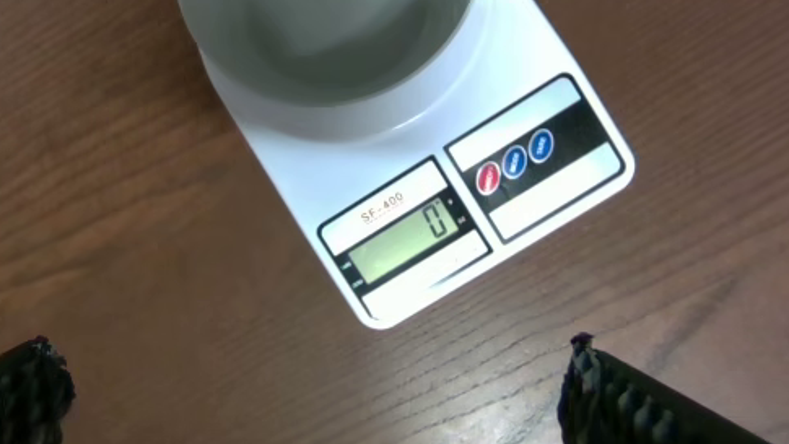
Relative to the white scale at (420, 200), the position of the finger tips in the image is lower.
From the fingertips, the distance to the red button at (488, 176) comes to 182 mm.
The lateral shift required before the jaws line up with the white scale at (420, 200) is 50 mm to the right.
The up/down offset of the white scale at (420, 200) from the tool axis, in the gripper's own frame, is 44 mm down.
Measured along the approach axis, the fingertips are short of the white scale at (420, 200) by 157 mm.
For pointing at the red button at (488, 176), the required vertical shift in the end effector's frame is down.
